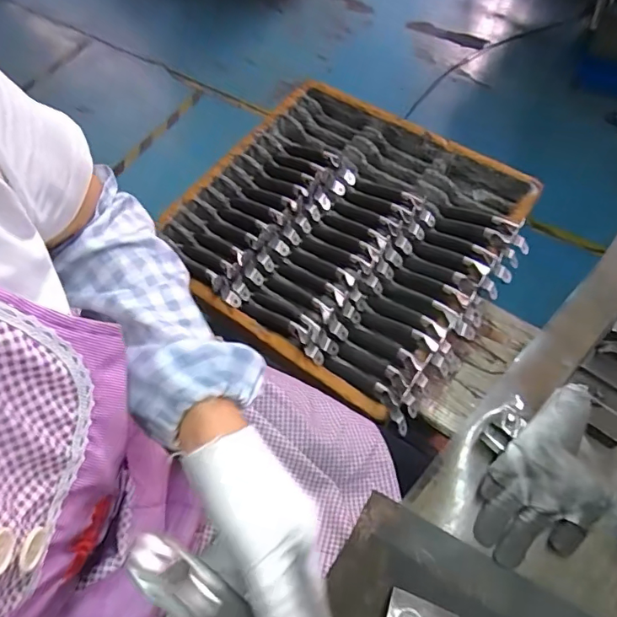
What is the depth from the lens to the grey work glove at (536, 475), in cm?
40.0
